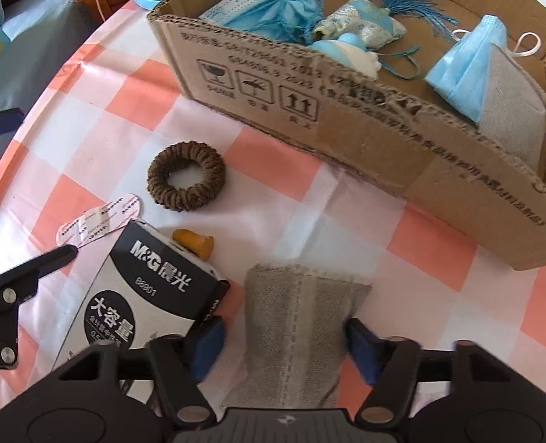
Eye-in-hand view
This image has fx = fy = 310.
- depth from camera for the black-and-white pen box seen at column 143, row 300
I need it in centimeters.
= 14.5
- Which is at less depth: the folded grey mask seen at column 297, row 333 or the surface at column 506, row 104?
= folded grey mask seen at column 297, row 333
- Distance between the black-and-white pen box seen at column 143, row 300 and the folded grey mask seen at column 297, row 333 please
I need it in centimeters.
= 8.2
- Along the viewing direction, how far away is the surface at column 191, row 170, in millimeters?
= 185
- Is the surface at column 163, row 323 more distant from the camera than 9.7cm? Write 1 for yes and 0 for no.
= 1
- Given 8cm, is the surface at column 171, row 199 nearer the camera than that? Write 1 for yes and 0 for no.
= 0
